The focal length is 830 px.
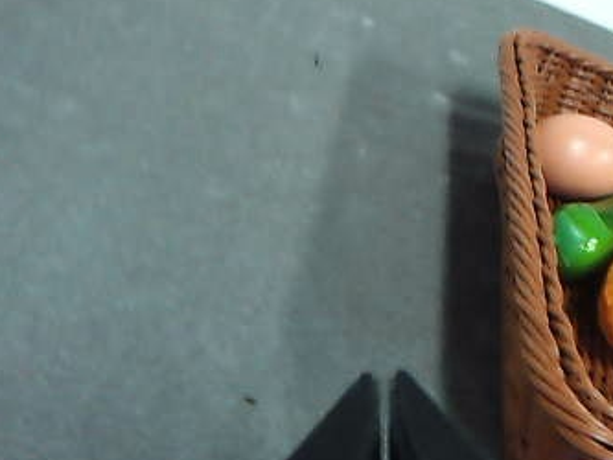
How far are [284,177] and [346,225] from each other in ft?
0.118

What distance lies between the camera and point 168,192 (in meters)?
0.335

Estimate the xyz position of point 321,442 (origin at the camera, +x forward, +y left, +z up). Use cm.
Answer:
(10.0, -0.2, -2.5)

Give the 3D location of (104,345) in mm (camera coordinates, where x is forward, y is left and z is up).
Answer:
(268, 62, -35)

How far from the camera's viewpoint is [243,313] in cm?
30.0

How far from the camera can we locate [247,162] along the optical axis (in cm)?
37.0

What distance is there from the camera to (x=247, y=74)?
1.411ft

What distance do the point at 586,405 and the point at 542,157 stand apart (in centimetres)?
20.1

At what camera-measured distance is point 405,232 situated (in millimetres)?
372

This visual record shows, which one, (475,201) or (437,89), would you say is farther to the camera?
(437,89)

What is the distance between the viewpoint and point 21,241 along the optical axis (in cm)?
28.9

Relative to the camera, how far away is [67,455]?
0.777 ft

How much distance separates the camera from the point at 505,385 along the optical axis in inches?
12.12

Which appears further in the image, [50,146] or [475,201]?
[475,201]

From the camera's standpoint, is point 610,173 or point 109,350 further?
point 610,173

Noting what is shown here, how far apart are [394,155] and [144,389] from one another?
0.670ft

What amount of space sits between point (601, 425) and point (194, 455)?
0.115 metres
